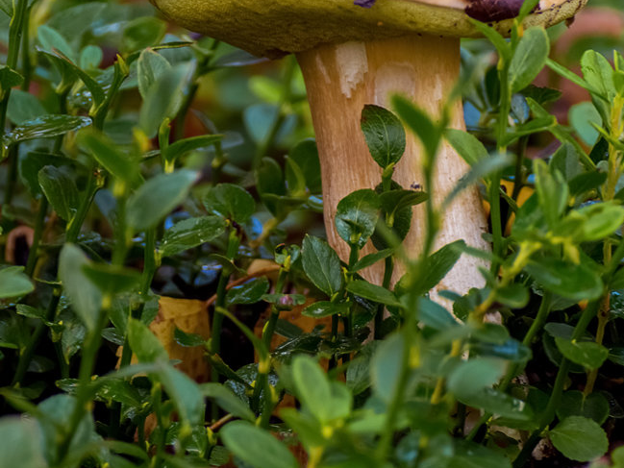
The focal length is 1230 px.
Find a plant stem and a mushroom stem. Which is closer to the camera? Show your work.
Plant stem: pixel (17, 18), depth ≈ 25.8 cm
Mushroom stem: pixel (352, 156), depth ≈ 29.7 cm
Depths: 25.8 < 29.7
Answer: plant stem
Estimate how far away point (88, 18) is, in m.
0.323
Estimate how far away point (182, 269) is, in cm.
31.3
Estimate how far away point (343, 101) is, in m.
0.296
